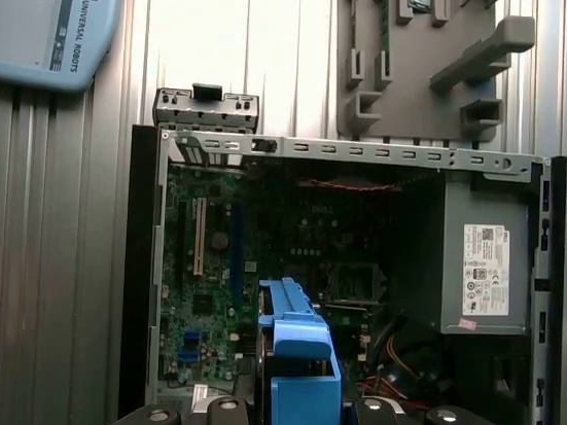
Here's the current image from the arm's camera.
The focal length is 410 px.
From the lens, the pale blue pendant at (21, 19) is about 16.7 inches away.
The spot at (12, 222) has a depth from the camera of 17.4 inches.
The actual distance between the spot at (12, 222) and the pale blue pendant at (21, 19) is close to 8.7 inches.
